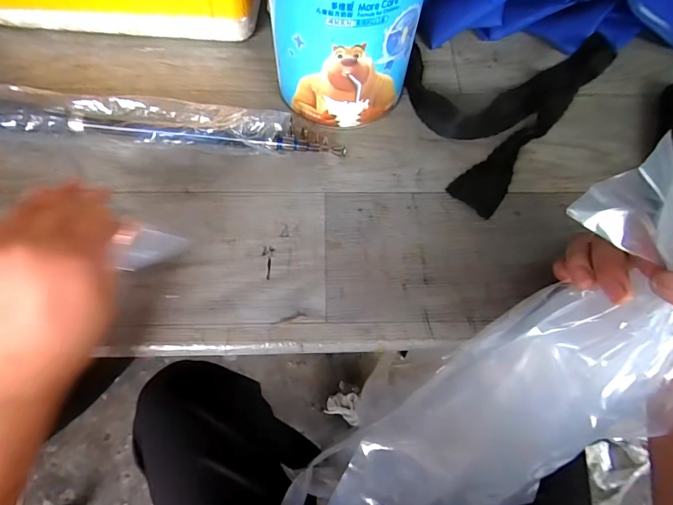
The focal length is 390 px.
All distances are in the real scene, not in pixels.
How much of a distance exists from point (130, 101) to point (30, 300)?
0.644ft

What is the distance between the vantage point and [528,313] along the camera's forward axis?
0.871 ft

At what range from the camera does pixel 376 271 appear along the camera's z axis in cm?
31.4

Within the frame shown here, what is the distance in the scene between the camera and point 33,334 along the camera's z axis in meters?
0.21

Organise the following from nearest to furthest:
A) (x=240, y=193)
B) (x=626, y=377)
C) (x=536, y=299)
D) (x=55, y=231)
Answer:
1. (x=55, y=231)
2. (x=626, y=377)
3. (x=536, y=299)
4. (x=240, y=193)

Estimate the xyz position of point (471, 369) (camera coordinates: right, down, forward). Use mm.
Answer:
(96, 84, 278)

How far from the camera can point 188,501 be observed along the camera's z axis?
0.44m

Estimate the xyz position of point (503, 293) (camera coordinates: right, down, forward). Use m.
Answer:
(0.134, 0.033, 0.311)

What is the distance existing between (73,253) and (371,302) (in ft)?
0.65

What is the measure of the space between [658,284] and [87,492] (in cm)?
113.5

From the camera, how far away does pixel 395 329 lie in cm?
29.6

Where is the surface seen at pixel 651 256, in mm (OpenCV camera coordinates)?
(189, 2, 233)

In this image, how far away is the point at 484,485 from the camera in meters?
0.28

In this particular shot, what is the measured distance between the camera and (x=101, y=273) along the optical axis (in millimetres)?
224

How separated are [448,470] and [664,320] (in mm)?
177

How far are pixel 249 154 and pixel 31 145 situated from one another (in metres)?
0.20

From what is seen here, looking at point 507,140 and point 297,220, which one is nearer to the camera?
point 297,220

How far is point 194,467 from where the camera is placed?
45.7 cm

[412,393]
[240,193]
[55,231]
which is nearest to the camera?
[55,231]

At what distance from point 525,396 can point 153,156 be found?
0.35 meters

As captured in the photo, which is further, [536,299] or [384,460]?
[384,460]

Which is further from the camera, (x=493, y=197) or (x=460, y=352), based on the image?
(x=493, y=197)

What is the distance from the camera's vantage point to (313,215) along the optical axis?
33.4 cm
